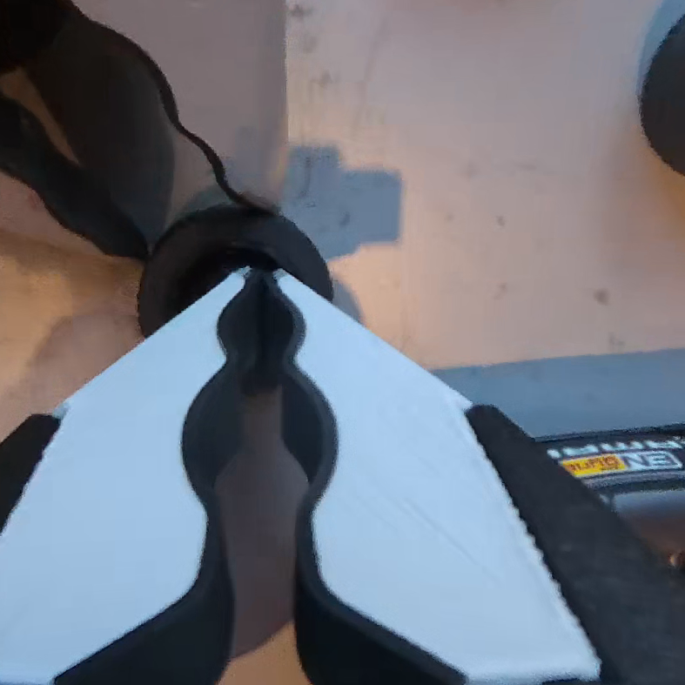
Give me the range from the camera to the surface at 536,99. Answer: 0.158 m
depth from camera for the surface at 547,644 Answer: 0.069 m
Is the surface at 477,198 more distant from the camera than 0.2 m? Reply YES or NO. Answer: NO
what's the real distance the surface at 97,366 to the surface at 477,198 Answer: 0.098 m
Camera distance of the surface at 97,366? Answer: 0.166 m
